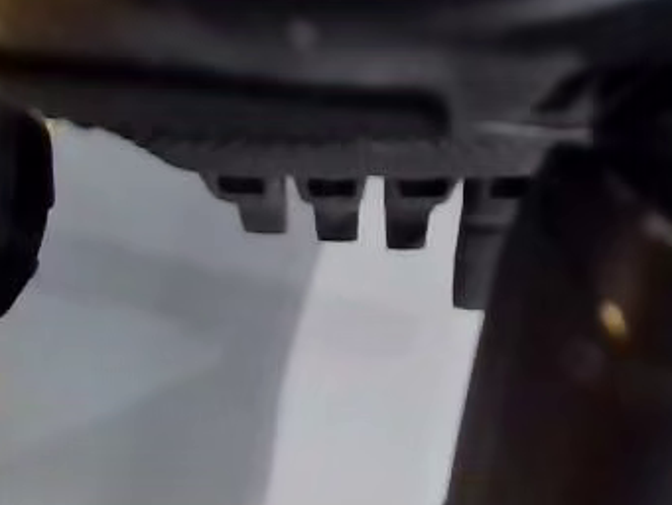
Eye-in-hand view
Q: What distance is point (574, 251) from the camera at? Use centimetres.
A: ~5.0 centimetres
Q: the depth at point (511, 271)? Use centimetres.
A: ~5.7 centimetres
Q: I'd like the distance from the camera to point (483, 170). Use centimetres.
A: ~6.8 centimetres
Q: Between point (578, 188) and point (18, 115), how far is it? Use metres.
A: ~0.159 metres
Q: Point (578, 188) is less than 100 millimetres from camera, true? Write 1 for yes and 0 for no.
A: 1
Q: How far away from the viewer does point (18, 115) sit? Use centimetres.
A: ~16.6 centimetres
